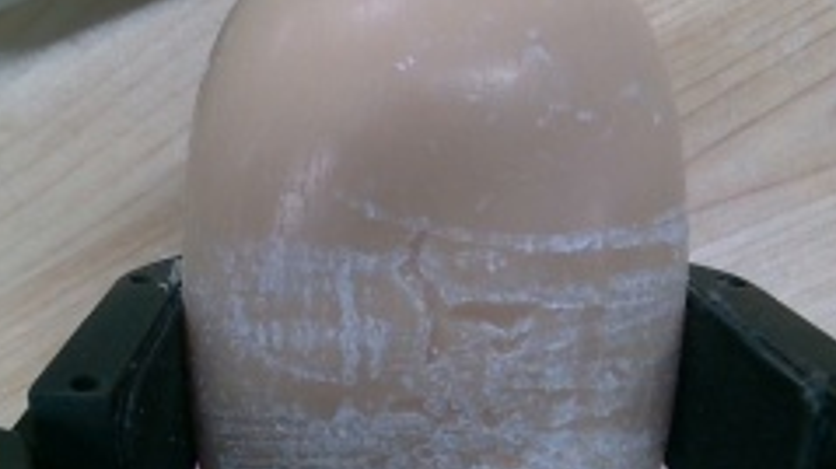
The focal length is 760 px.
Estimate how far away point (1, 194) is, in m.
0.15
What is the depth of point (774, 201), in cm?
15.0
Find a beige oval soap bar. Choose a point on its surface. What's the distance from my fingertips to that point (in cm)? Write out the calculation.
Where the fingertips would meet: at (414, 351), depth ≈ 11.4 cm
Beige oval soap bar: at (435, 232), depth ≈ 6.6 cm
Forward = object depth - fingertip depth = 6.6 - 11.4 = -4.8 cm
Right of the fingertips ≈ -0.2 cm
Down from the fingertips ≈ -1.3 cm
Distance = √(forward² + right² + down²) = √((-4.8)² + (-0.2)² + (-1.3)²) = 5.0 cm
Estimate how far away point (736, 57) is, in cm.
14.2
